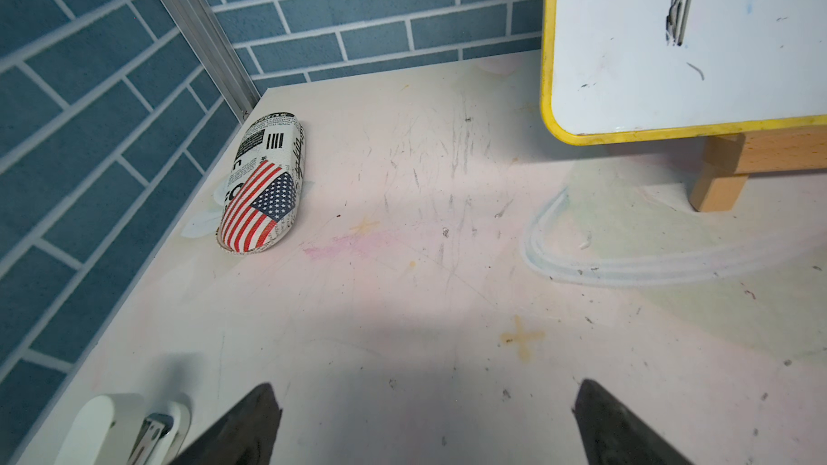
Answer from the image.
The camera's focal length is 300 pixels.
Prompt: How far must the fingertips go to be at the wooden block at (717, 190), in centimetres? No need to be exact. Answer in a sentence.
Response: The wooden block at (717, 190) sits 21 cm from the gripper's fingertips.

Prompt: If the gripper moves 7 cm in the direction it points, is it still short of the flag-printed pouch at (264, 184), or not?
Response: yes

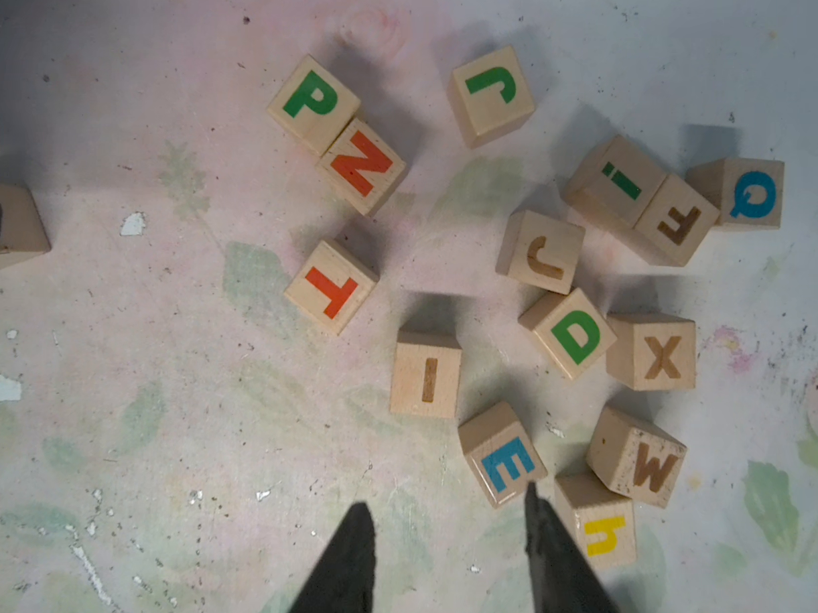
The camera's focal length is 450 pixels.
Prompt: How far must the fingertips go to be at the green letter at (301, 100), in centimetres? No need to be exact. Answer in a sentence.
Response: The green letter at (301, 100) sits 16 cm from the gripper's fingertips.

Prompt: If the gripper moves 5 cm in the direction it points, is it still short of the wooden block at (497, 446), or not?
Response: yes

